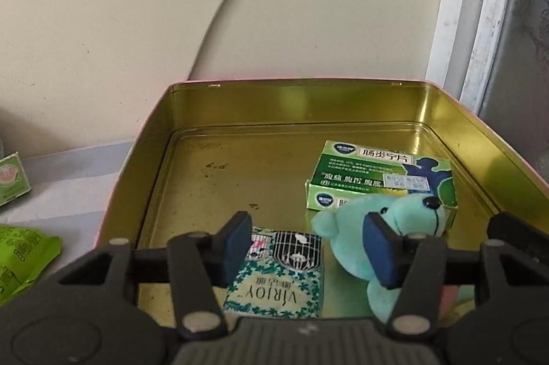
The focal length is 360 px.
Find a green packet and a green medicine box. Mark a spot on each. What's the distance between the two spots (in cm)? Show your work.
Green packet: at (22, 250), depth ≈ 18.8 cm
Green medicine box: at (347, 171), depth ≈ 30.1 cm
Gap across the image ≈ 24.7 cm
Depth gap = 30.1 - 18.8 = 11.3 cm
Total distance = √(gap across the image² + depth gap²) = √(24.7² + 11.3²) = 27.2 cm
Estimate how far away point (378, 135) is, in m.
0.418
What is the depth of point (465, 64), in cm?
51.9
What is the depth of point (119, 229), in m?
0.194
